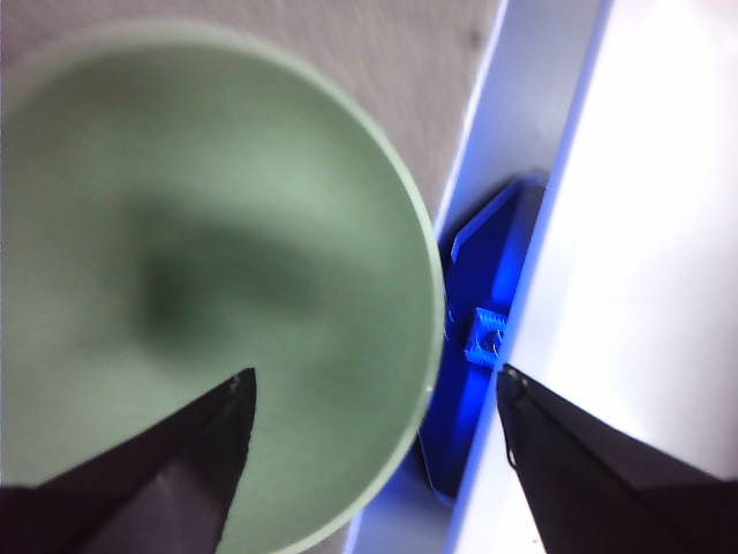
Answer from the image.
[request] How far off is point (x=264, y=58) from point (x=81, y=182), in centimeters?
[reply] Around 7.9 centimeters
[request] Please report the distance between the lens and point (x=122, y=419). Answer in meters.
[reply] Around 0.188 meters
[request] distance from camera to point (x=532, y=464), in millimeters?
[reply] Around 110 millimeters
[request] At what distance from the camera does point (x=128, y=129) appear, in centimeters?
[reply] Around 17.7 centimeters
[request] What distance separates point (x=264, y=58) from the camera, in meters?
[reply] Around 0.157 meters
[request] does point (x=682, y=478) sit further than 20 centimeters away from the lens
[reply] No
